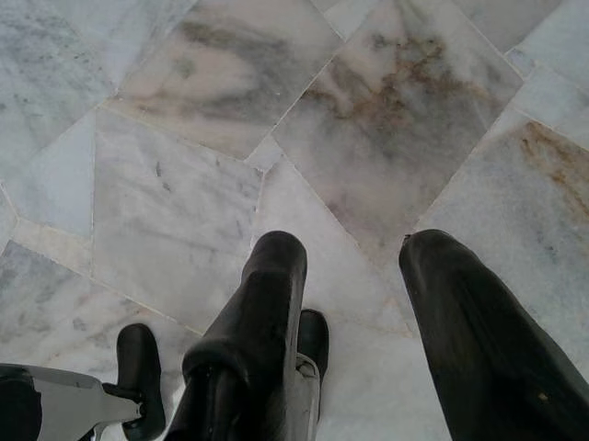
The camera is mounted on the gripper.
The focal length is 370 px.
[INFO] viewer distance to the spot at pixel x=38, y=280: 0.705 m
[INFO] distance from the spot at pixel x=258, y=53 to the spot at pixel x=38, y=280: 0.612 m
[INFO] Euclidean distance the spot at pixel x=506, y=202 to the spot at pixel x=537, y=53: 0.288 m
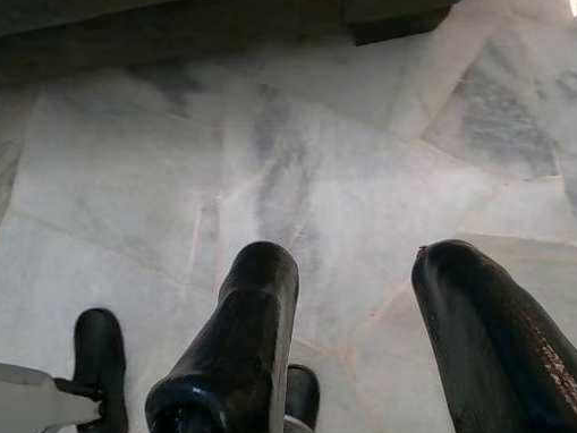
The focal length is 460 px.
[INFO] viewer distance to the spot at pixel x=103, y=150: 0.725 m
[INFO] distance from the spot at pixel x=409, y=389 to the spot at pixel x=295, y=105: 0.441 m
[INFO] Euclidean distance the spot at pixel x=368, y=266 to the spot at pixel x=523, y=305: 0.585 m
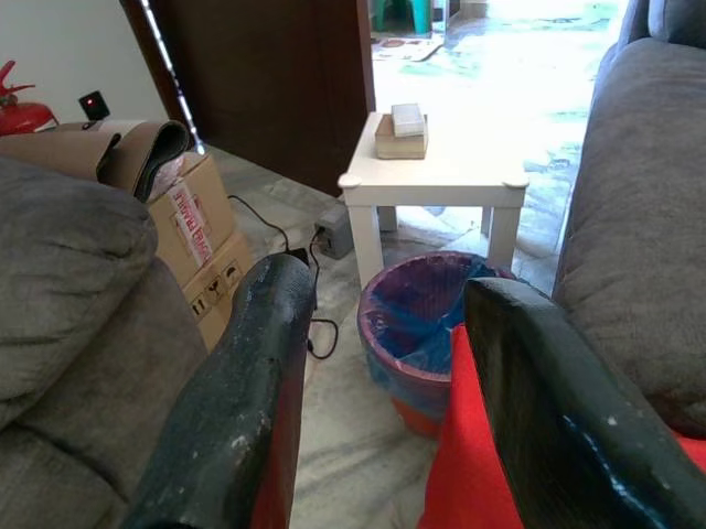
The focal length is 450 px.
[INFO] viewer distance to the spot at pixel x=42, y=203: 0.482 m
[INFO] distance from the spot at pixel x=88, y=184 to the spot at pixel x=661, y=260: 0.596 m
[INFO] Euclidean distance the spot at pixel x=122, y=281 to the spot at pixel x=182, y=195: 0.378 m
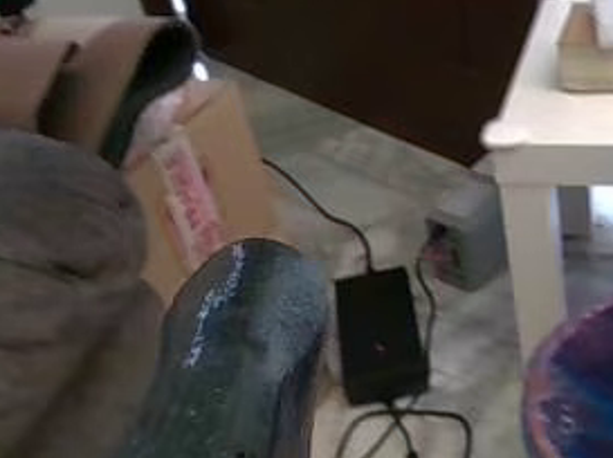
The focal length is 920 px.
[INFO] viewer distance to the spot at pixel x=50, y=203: 0.544 m
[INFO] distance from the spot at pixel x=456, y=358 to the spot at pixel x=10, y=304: 0.734 m
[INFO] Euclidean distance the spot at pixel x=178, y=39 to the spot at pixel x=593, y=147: 0.390 m
